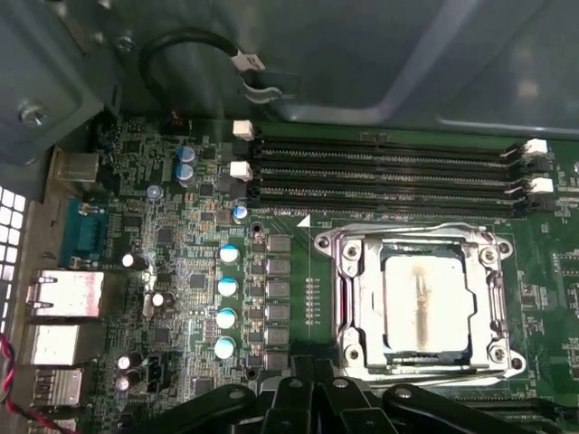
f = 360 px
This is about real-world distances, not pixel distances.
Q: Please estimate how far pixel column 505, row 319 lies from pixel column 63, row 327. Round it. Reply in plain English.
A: Around 8 inches.
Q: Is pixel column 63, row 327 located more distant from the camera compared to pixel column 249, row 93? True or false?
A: false
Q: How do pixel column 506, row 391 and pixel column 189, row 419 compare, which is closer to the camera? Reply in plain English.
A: It's pixel column 189, row 419.
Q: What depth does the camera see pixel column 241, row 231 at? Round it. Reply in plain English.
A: Around 7 inches.
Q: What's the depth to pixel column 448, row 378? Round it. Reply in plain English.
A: Its depth is about 7 inches.
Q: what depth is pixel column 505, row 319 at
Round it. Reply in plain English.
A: It's about 7 inches away.
